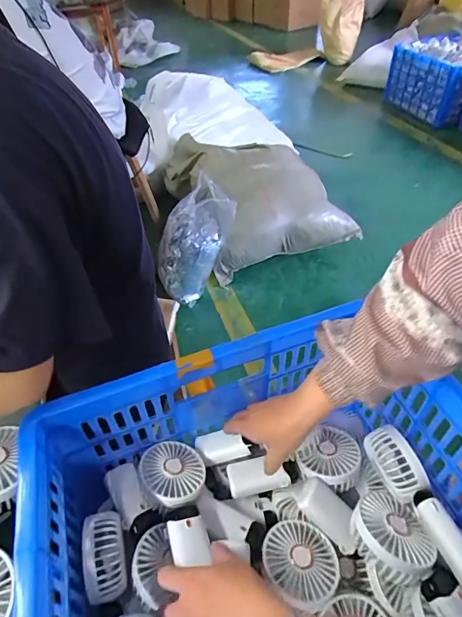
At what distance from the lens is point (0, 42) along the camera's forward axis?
1.271 feet

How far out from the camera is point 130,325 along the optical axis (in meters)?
0.610

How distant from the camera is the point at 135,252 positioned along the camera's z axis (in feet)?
1.795

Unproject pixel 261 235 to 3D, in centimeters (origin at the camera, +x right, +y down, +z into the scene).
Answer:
(12.2, -30.3, 158.3)

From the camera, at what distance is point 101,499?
1.810 ft

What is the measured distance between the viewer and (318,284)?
5.425 ft

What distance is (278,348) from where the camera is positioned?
1.688 ft

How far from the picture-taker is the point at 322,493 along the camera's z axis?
20.53 inches

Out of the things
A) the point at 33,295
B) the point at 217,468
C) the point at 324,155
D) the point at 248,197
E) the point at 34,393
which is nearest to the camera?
the point at 33,295

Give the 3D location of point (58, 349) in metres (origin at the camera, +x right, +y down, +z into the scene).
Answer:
(-0.187, 0.043, 0.423)

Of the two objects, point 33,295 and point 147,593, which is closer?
point 33,295

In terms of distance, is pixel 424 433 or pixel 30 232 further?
pixel 424 433

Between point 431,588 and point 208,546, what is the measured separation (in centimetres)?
23.4

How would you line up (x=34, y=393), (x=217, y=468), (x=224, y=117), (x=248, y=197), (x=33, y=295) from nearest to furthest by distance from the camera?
1. (x=33, y=295)
2. (x=34, y=393)
3. (x=217, y=468)
4. (x=248, y=197)
5. (x=224, y=117)

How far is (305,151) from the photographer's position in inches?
93.37

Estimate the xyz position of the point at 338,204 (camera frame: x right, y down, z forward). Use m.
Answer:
(0.539, -0.528, 1.949)

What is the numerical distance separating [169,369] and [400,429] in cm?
32.1

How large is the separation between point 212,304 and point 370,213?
2.920 ft

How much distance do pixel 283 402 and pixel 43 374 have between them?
0.276 m

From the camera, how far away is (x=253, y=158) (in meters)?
1.620

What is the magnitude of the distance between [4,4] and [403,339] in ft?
3.988

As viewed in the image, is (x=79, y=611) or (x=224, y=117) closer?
(x=79, y=611)

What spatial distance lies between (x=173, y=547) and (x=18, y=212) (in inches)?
15.70
